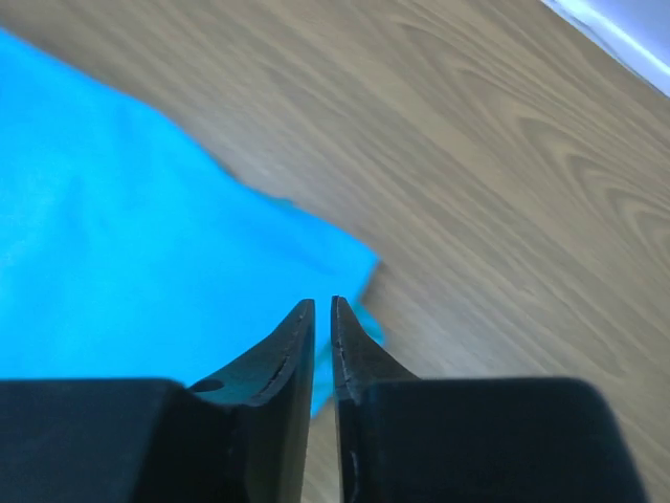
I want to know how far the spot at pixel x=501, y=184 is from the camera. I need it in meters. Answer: About 0.239m from the camera.
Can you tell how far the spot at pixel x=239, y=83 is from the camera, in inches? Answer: It's roughly 10.0in from the lens.
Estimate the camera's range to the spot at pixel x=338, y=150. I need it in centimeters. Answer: Somewhere near 24.6cm.
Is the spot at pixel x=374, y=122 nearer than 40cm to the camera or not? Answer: yes
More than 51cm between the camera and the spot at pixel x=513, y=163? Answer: no
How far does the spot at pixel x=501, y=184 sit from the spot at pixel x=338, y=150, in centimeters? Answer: 9.7cm or so.
